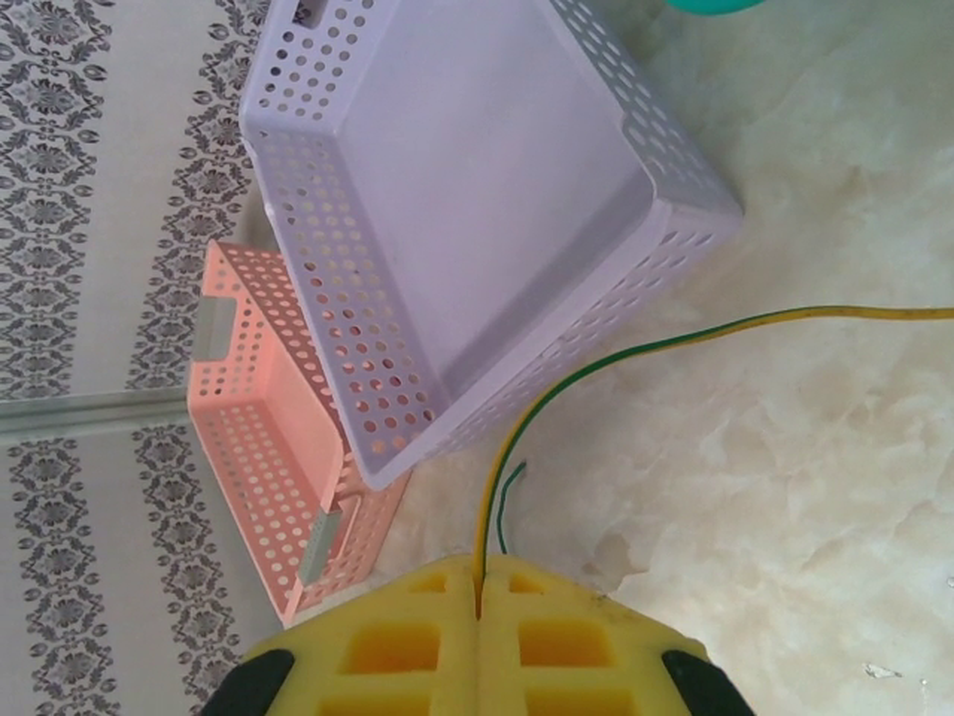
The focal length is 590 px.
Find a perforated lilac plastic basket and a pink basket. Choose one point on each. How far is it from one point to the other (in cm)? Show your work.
Perforated lilac plastic basket: pixel (485, 190), depth ≈ 37.8 cm
Pink basket: pixel (263, 410), depth ≈ 66.2 cm
Difference in the image plane ≈ 29.7 cm
Depth difference = 66.2 - 37.8 = 28.4 cm
Straight-line distance = sqrt(difference in the image plane^2 + depth difference^2) = sqrt(29.7^2 + 28.4^2) = 41.1 cm
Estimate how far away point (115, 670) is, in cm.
64.4
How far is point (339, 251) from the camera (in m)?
0.447
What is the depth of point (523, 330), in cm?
36.3
